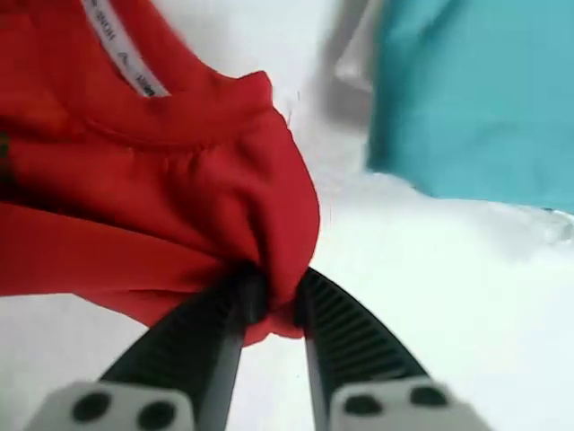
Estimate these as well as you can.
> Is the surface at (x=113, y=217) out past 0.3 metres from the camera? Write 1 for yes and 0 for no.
0
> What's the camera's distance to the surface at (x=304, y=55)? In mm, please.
roughly 178 millimetres
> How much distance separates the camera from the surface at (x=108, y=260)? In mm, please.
roughly 138 millimetres
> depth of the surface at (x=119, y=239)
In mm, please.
roughly 138 millimetres
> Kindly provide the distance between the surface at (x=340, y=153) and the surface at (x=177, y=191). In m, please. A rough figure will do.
roughly 0.08 metres
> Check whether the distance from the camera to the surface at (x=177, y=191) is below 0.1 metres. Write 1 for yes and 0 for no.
0
